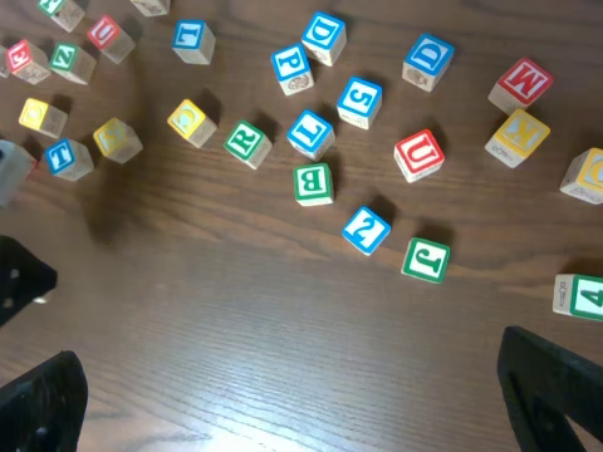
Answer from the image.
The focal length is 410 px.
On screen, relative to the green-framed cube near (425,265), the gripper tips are lower.
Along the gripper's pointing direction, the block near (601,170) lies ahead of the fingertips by 217 mm.
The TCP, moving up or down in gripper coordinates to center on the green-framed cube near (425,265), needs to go 91 mm down.
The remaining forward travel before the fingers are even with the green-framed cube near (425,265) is 205 mm.
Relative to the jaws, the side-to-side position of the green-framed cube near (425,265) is 114 mm to the right.
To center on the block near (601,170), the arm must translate right.
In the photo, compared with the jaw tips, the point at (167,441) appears lower.
